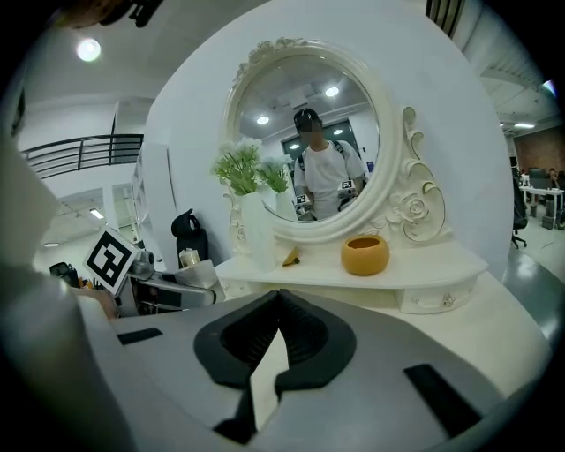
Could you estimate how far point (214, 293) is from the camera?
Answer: approx. 0.164 m
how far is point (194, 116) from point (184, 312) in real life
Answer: approx. 1.067 m
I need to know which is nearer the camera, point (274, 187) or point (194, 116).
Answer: point (274, 187)
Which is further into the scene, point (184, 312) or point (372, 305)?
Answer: point (372, 305)
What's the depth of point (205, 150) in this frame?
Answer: approx. 0.614 m
